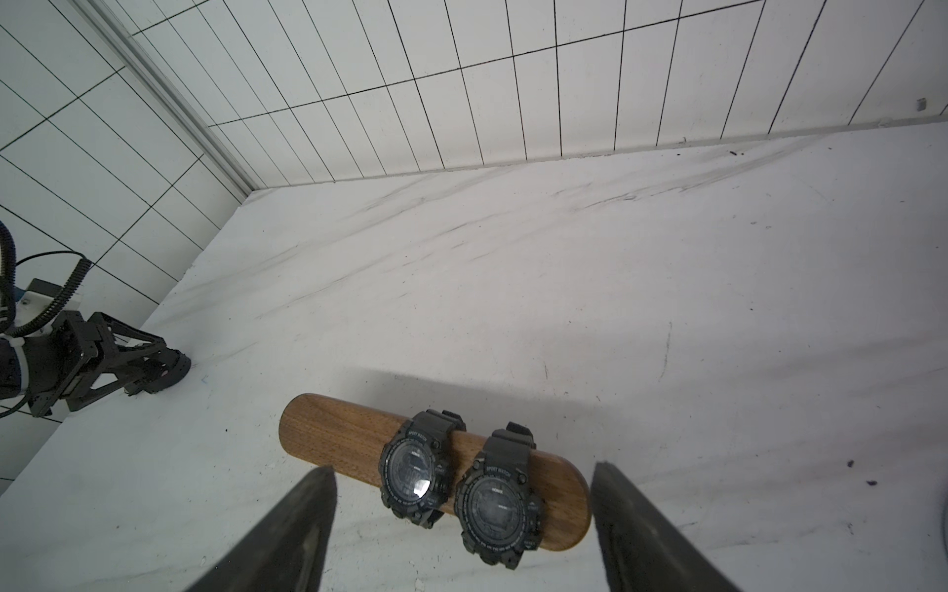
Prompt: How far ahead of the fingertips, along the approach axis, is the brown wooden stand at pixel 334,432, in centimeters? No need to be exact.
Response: Roughly 13 centimeters

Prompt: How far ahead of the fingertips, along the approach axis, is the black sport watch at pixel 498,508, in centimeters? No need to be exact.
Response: Roughly 6 centimeters

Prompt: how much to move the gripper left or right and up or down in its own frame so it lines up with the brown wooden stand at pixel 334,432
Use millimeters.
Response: Left by 105 millimeters / down by 127 millimeters

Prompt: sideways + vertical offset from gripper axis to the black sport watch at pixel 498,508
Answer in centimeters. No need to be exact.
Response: Right by 2 centimeters / down by 11 centimeters

